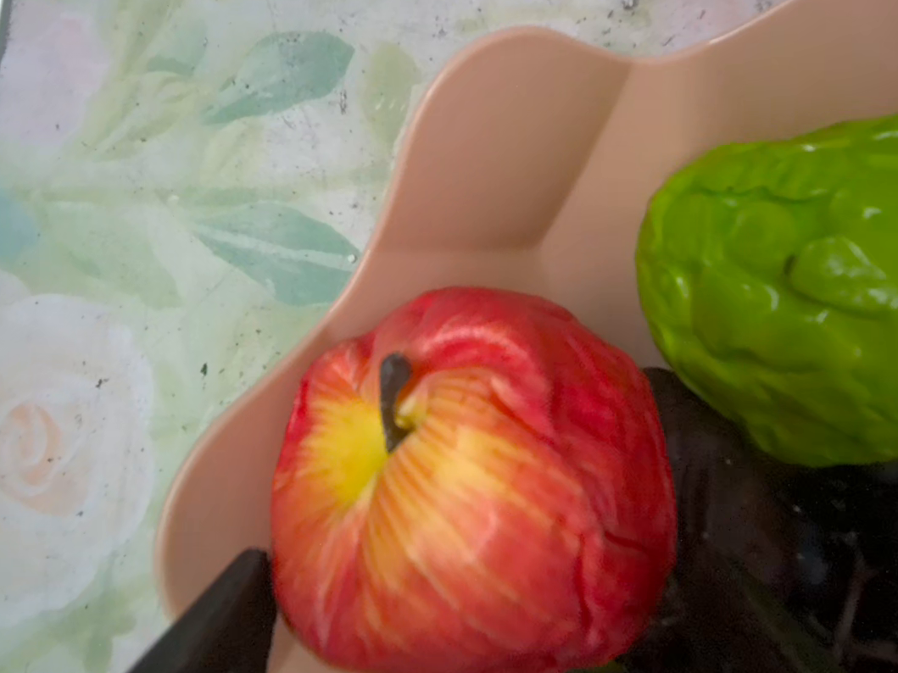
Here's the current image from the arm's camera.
If I stand where the camera is, which way do I move my hand to go from the bumpy green fruit at (835,256) to the red apple, right or left?
=> left
In a mirror-image copy of this photo, is the red apple to the left or right of the bumpy green fruit at (835,256)?
=> right
